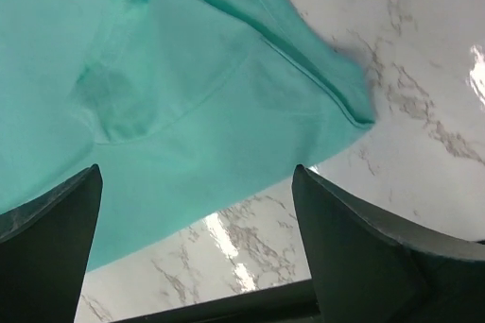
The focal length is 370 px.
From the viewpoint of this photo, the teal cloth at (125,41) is 31.8cm away.
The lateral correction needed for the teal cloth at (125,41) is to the left.
